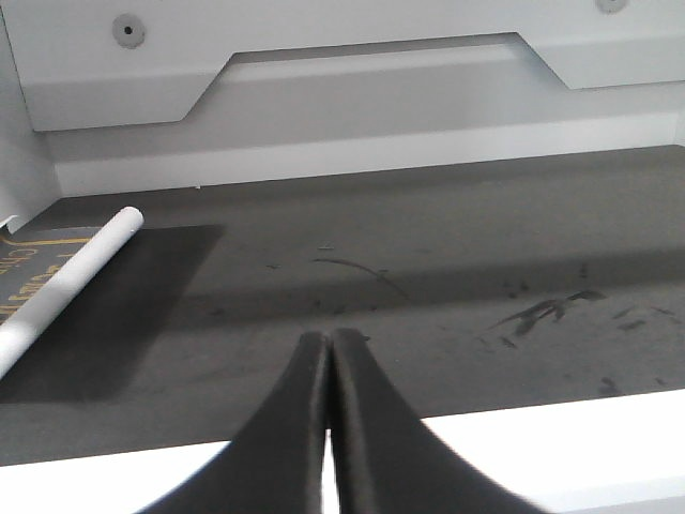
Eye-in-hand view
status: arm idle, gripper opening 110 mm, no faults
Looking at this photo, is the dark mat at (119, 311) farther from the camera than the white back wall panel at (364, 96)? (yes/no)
No
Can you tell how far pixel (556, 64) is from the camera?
969mm
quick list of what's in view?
dark surface, white tube, white back panel, white front edge, dark item with lettering, gripper tip
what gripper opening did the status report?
The status gives a gripper opening of 110 mm.
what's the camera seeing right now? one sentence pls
A dark, scuffed flat surface with a white back panel behind it, a white tube at the left, and the dark gripper tip at the bottom.
